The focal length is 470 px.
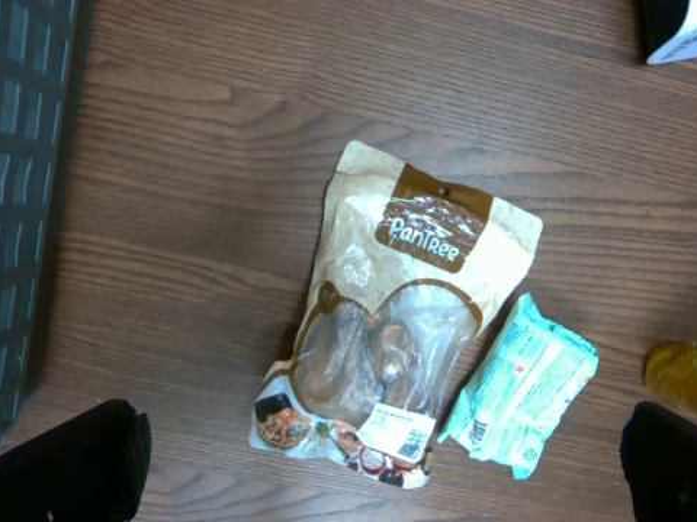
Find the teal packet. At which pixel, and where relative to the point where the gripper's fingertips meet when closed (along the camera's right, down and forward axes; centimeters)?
[524, 384], offset (12.4, 5.6, 24.0)

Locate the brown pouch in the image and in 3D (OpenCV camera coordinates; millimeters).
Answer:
(402,319), at (39, 42, 335)

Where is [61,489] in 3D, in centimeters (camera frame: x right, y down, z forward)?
(-4.4, 3.5, 7.4)

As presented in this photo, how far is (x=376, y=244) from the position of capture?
1.082 feet

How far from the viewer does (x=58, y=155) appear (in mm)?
307

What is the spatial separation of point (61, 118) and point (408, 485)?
34.3cm

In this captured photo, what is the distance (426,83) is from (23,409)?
37.9cm

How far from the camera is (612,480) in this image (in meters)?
0.372

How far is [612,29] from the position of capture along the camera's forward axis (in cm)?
34.0

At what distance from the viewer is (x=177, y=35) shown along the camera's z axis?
1.093 ft

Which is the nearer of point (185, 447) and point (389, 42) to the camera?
point (389, 42)

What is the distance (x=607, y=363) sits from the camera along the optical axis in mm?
363

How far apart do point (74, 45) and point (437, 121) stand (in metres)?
0.244

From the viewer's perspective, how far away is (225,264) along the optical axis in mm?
348

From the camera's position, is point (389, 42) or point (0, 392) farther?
point (389, 42)

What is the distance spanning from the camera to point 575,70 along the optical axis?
34.2 centimetres

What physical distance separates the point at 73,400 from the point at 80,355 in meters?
0.035

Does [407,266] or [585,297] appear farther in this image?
[585,297]

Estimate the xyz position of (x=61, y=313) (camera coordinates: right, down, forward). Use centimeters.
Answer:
(-20.7, 3.8, 34.8)
